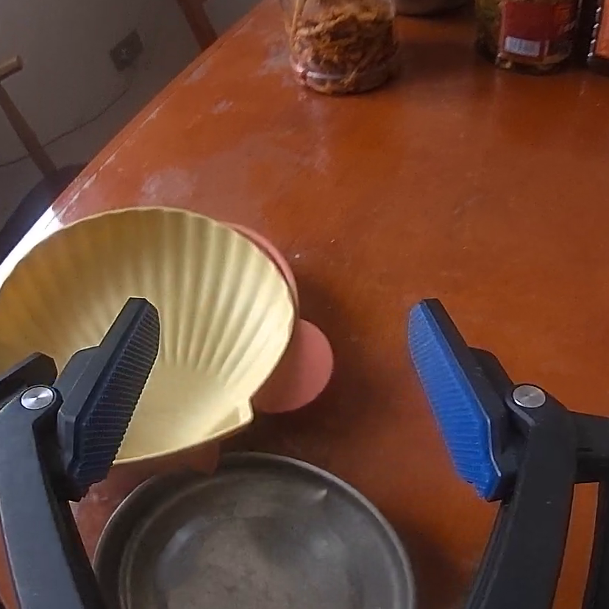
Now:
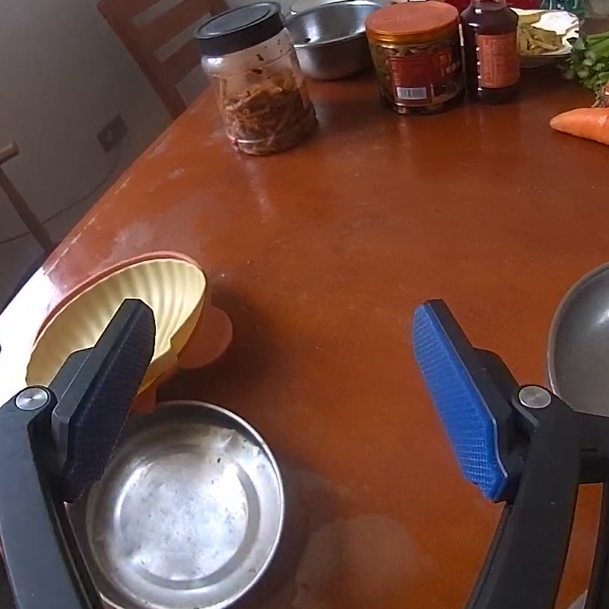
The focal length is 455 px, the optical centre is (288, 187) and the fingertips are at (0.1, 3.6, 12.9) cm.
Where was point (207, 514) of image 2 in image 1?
[289, 594]
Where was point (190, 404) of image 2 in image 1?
[264, 457]
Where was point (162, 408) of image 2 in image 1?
[226, 460]
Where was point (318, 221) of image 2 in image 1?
[419, 191]
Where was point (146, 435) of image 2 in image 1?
[202, 487]
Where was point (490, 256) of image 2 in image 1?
out of view
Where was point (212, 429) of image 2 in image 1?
[293, 488]
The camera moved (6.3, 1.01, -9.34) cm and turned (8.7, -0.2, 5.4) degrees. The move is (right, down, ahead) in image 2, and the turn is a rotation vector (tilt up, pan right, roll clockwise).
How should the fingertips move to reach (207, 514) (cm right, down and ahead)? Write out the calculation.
In image 1: (289, 594)
Lens distortion: too large to triangulate
Depth by eye: about 20.2 cm
Right of the camera: about -4.5 cm
Down from the camera: about 18.2 cm
Offset = (right, down, depth) - fingertips = (-4.5, 18.2, 20.2) - (0.1, 3.6, 12.9) = (-4.6, 14.6, 7.3) cm
Between the fingers? no
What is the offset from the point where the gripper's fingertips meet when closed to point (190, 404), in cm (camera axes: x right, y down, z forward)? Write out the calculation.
In image 1: (264, 457)
Lens distortion: significant, but it mostly cancels in the depth
Without the rotation = (264, 457) rotated by (-8.7, 0.2, -5.4) degrees = (295, 562)
Disparity in y = 562 - 404 = 158 px
Pixels from centre = 562 - 187 = 375 px
Depth = (focal length * move down - pixels from centre * move ahead) / disparity = (455 * 1.01 - 375 * (-9.34)) / 158 = (459.55 - (-3502.5)) / 158 = 3962.05 / 158 = 25.1 cm
Right of the camera: about -6.0 cm
Down from the camera: about 13.2 cm
Offset = (right, down, depth) - fingertips = (-6.0, 13.2, 25.1) - (0.1, 3.6, 12.9) = (-6.1, 9.6, 12.2) cm
Between the fingers? no
